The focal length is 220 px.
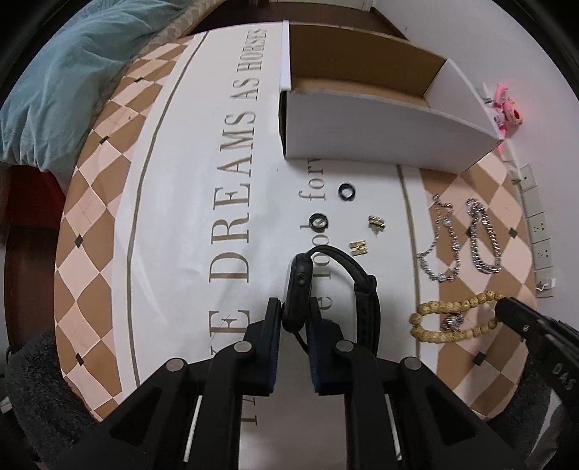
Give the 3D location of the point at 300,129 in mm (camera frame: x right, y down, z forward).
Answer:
(6, -75, 128)

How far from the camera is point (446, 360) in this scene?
13.3cm

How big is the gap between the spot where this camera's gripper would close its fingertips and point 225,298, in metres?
0.044

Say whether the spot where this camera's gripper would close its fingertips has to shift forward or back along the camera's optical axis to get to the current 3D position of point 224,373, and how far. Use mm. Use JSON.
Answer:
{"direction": "back", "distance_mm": 66}

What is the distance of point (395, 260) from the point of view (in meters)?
0.149

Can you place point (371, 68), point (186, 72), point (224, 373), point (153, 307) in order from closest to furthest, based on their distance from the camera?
point (224, 373) → point (153, 307) → point (371, 68) → point (186, 72)

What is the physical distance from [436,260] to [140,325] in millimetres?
235

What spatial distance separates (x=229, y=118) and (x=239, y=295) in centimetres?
15.1

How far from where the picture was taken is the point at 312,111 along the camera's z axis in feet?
0.364

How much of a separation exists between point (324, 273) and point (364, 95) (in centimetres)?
11.3

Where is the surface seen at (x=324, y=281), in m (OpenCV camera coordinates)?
(0.022, 0.024, 0.145)

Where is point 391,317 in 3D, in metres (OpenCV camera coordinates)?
(0.071, 0.051, 0.141)

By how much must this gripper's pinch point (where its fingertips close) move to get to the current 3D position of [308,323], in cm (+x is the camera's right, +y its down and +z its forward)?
(0.9, 0.5, -2.1)

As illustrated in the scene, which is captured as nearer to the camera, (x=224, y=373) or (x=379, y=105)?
(x=224, y=373)

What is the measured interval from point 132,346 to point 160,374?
0.107 metres

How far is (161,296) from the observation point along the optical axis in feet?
0.453

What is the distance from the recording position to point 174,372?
0.063 metres

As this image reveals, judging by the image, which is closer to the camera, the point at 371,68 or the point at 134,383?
the point at 134,383

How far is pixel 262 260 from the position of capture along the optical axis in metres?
0.146

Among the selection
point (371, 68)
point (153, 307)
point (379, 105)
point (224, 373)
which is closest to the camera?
point (224, 373)

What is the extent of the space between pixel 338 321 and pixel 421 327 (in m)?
0.068

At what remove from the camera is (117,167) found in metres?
0.159

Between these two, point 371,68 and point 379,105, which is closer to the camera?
point 379,105

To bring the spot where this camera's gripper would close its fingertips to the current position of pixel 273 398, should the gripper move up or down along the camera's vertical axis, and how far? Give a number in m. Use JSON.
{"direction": "down", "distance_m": 0.070}

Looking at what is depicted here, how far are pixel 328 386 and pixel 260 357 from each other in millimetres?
28

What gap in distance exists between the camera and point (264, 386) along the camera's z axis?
0.066m

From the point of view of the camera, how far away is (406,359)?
7.0cm
